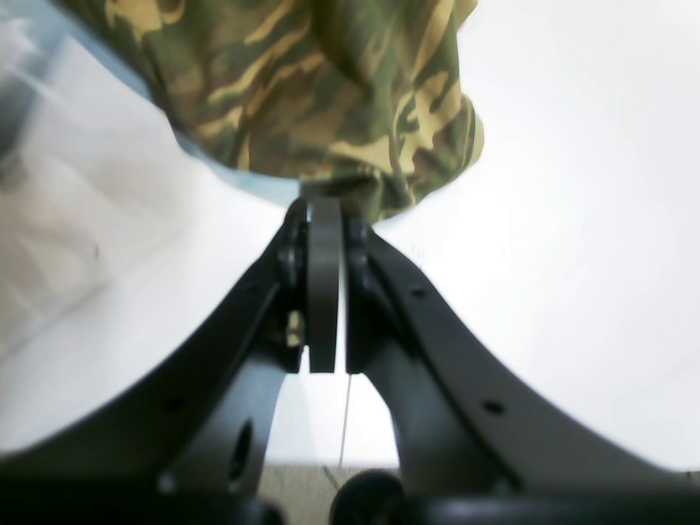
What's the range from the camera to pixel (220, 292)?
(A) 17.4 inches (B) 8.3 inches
(B) 8.3 inches
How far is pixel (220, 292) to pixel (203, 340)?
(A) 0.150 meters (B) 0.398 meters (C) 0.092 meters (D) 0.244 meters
(A) 0.150 meters
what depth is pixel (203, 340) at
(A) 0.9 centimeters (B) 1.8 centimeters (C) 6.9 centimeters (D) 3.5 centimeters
(C) 6.9 centimeters
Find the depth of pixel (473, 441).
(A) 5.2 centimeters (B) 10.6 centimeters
(A) 5.2 centimeters
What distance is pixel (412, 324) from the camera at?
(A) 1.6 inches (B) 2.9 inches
(B) 2.9 inches
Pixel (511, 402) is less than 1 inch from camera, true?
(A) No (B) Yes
(A) No
